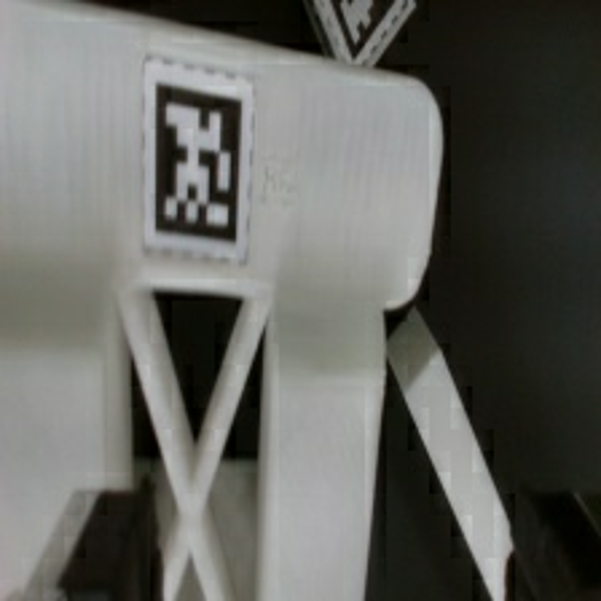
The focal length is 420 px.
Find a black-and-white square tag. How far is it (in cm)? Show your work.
Location: (197, 122)
Edges: (146, 159), (250, 159)
Apparent span = 250 - 146 = 104 px
Physical span ≈ 2.6 cm
Distance = focal length × physical span / apparent span = 420 × 2.6 / 104 = 10.5 cm
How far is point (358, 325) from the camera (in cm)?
12.5
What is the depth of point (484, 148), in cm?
21.0
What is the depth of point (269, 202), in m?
0.111
